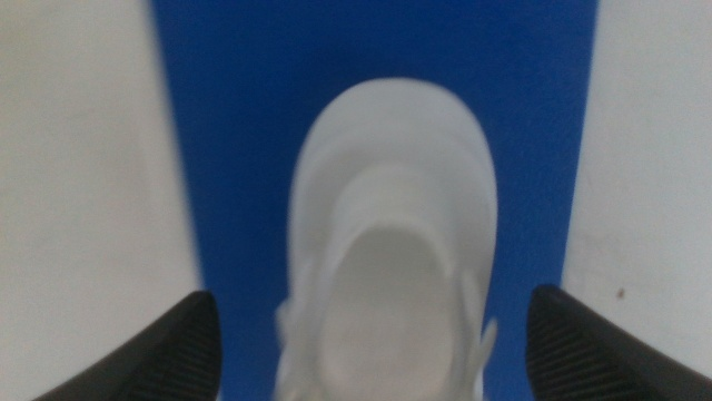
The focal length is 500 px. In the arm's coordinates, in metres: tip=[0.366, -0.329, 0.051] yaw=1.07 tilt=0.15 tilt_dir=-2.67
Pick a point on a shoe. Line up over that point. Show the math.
Shoe: pixel (394, 199)
Spot straight below the gripper: (385, 269)
Gap right in the picture ≈ 0.003 m
Gap up in the picture ≈ 0.021 m
Picture right, in the arm's axes = (cos(yaw), sin(yaw)) = (cos(1.07), sin(1.07)) = (0.480, 0.877)
Picture up, in the arm's axes = (-sin(yaw), cos(yaw)) = (-0.877, 0.480)
Move = gap right · picture right + gap up · picture up = 0.003 · (0.480, 0.877) + 0.021 · (-0.877, 0.480) = (-0.017, 0.013) m
Target = tip + move = (0.366, -0.329) + (-0.017, 0.013) = (0.349, -0.316) m
Length of the move = √((-0.017)² + 0.013²) = 0.021 m
Lined up before moving (within 0.02 m)? 0.021 ≥ 0.02, so no
